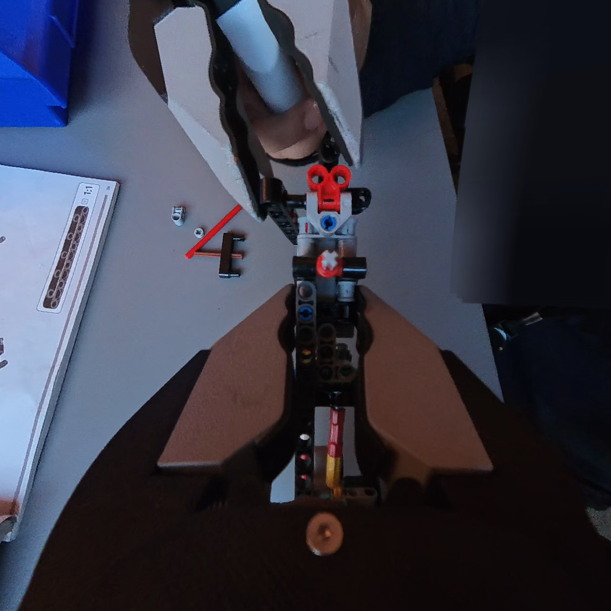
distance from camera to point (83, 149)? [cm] ~29.2 centimetres
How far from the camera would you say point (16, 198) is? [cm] ~27.7 centimetres
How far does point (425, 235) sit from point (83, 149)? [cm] ~30.9 centimetres
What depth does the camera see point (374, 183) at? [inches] ~11.2 inches
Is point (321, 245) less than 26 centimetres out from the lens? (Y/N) Y
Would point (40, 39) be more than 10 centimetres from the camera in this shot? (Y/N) Y
